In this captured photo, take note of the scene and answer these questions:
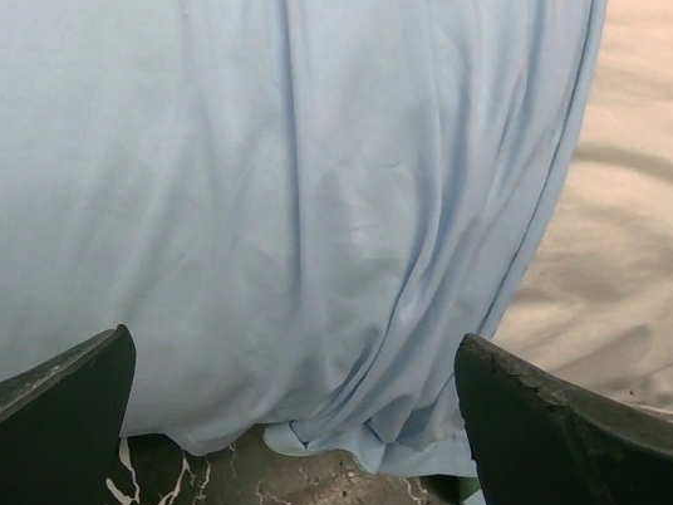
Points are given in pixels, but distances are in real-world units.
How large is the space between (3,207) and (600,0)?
222 millimetres

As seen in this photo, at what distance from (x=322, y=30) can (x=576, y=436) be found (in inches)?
5.69

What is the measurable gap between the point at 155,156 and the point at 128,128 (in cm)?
1.2

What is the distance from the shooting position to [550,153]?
204 mm

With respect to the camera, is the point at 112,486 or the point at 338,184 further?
the point at 112,486

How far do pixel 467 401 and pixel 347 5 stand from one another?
130mm

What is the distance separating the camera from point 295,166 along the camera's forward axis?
18.1 cm

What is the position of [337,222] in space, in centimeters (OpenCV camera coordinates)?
(0.0, -1.0, 18.3)

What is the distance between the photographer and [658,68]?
215mm

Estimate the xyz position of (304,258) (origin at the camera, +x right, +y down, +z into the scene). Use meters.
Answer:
(-0.011, 0.002, 0.185)

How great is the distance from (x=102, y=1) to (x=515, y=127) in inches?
5.69

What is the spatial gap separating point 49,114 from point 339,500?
29.6cm

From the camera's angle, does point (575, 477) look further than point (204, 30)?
No

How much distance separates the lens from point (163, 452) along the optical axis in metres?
0.338

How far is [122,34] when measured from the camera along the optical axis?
168 mm

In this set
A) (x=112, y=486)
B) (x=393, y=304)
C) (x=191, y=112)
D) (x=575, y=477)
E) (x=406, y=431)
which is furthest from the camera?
(x=112, y=486)

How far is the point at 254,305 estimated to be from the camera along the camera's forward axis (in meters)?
0.192

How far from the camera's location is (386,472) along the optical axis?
28.6 centimetres

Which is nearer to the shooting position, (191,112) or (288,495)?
(191,112)

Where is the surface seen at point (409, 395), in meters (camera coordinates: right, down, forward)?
(0.029, 0.058, 0.221)

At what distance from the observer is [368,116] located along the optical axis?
0.596ft

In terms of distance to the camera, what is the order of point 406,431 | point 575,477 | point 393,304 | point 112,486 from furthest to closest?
point 112,486 → point 406,431 → point 393,304 → point 575,477

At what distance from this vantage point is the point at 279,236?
18.3 centimetres
